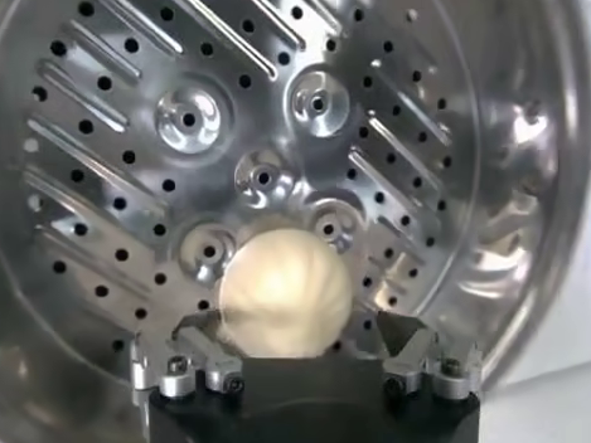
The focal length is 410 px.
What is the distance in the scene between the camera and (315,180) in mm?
277

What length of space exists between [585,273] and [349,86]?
1.536ft

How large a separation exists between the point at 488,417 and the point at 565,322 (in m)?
0.19

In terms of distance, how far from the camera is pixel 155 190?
0.814 ft

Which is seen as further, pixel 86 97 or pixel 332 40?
pixel 332 40

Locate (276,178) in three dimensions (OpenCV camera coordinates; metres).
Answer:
(-0.013, -0.028, 0.270)

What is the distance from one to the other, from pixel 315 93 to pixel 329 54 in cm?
2.5

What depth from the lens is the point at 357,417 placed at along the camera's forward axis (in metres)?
0.13

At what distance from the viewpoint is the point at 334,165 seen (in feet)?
0.91

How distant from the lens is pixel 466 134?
279 millimetres

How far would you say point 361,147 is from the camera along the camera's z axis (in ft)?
0.92

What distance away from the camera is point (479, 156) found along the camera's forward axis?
276 millimetres

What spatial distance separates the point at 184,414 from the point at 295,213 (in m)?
0.17

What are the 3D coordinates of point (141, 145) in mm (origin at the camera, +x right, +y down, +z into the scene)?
(-91, -45, 240)

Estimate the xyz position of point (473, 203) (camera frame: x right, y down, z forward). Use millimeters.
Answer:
(121, -12, 284)

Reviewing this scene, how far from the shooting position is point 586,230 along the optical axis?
1.740 feet

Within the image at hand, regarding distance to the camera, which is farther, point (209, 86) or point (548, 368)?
point (548, 368)

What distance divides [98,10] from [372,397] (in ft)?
0.77

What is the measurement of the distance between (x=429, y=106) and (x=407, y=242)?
9.5 cm

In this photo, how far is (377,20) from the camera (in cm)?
25.9

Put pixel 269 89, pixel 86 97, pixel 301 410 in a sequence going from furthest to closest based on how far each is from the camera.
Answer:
1. pixel 269 89
2. pixel 86 97
3. pixel 301 410

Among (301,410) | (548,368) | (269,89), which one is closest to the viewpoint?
(301,410)

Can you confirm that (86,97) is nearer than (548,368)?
Yes
